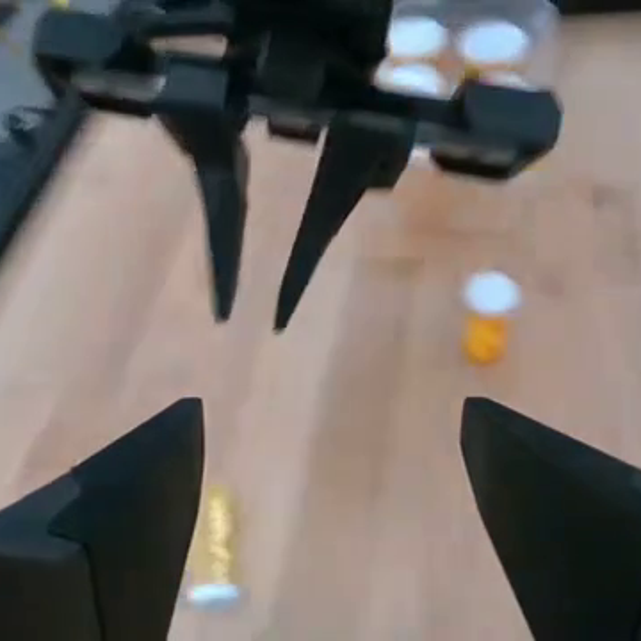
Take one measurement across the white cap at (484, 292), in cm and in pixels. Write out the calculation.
Actual size ≈ 2.9 cm
Endpoints: (463, 292), (520, 292)
Size in the image = 520 - 463 = 57 px
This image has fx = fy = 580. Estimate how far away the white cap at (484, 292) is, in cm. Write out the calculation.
Distance = focal length · actual size / size in the image = 580 · 2.9 / 57 = 29.5 cm
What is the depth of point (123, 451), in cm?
8.2
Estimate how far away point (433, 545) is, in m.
0.302
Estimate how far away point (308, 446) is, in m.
0.346
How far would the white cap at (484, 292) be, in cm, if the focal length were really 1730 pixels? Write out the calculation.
Distance = focal length · actual size / size in the image = 1730 · 2.9 / 57 = 88.0 cm
